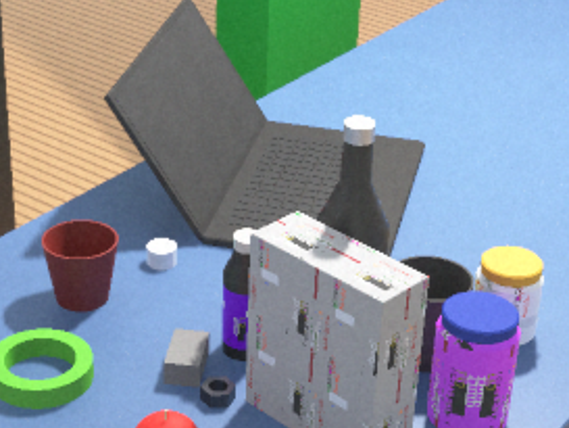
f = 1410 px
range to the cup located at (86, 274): 1.6 m
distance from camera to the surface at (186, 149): 1.8 m
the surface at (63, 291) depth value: 1.6 m
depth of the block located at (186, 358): 1.5 m
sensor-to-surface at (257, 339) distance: 1.4 m
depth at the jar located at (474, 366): 1.4 m
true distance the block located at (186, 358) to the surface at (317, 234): 0.2 m
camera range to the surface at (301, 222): 1.4 m
